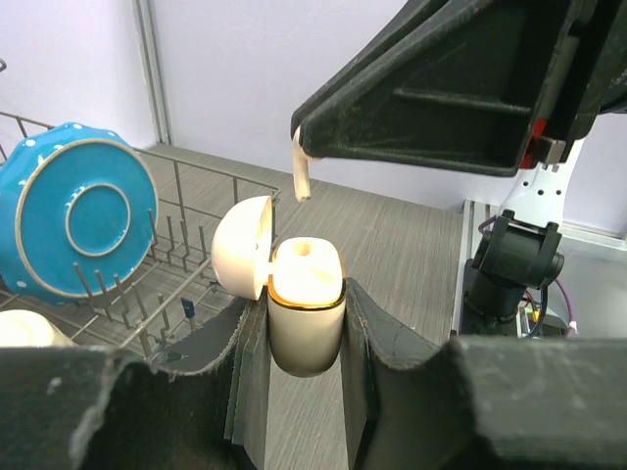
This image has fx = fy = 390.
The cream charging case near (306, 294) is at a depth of ten centimetres.
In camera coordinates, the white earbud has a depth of fourteen centimetres.
